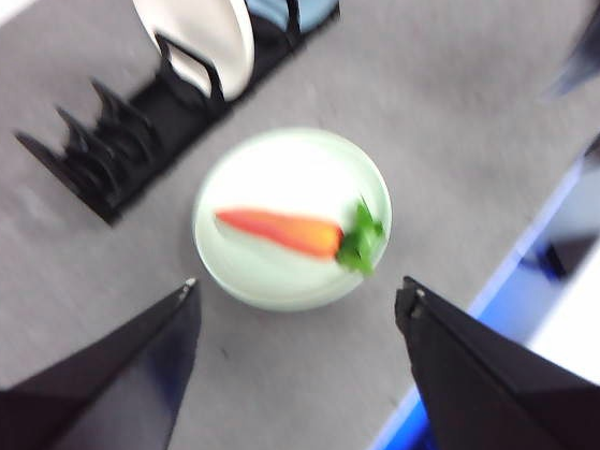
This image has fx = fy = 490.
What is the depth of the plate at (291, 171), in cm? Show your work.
Actual span ~ 20.1 cm
Opposite edges: (240, 299), (341, 138)
Span in pixels = sqrt((341 - 240)**2 + (299 - 138)**2) = 190 px
Depth = focal length * actual span / span in pixels = 490 * 20.1 / 190 = 51.8 cm
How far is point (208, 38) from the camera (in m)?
0.569
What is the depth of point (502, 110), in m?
0.554
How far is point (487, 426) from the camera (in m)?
0.085
